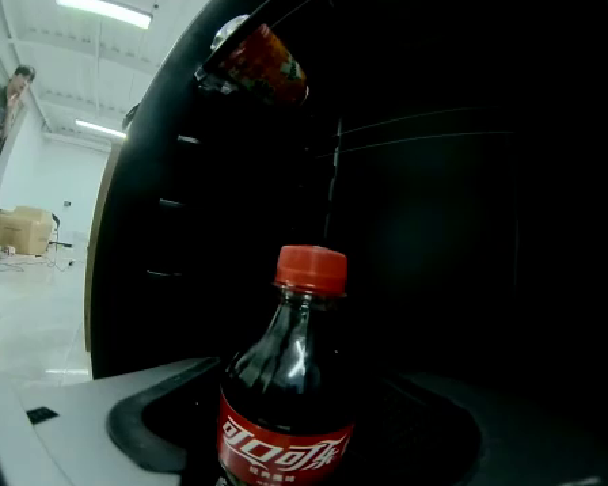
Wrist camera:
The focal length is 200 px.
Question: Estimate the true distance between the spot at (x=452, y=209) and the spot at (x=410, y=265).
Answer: 0.088 meters

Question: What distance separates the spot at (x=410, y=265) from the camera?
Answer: 0.251 meters

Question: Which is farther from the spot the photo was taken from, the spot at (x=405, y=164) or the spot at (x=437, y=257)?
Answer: the spot at (x=405, y=164)

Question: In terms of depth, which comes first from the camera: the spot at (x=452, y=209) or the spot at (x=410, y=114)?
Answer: the spot at (x=452, y=209)

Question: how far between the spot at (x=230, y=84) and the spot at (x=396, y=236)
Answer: 0.283 meters

